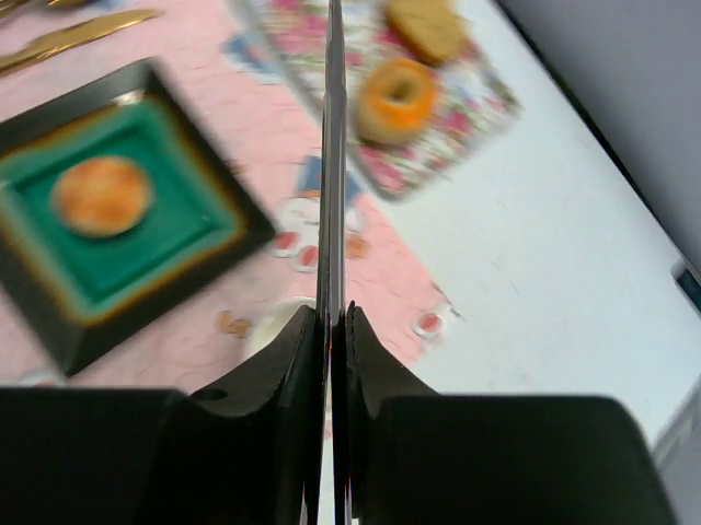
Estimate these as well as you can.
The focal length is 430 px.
- Find any bread and give the pixel.
= <100, 195>
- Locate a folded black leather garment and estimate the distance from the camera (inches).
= Not in view.
